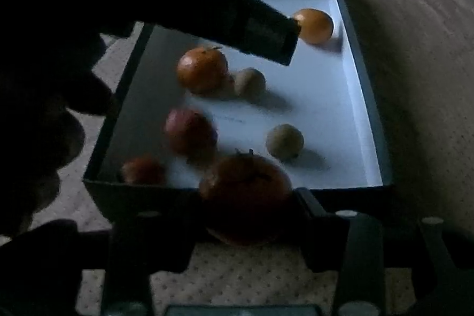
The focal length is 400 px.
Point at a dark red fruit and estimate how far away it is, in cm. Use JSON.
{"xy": [191, 130], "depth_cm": 26.2}
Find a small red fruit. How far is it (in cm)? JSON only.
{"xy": [144, 170], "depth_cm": 23.1}
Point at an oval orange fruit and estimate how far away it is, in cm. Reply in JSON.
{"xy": [313, 26], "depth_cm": 34.7}
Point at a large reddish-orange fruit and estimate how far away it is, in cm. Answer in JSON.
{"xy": [246, 194], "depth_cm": 13.3}
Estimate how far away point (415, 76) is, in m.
0.32
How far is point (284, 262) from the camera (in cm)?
20.5
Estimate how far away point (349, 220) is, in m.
0.10
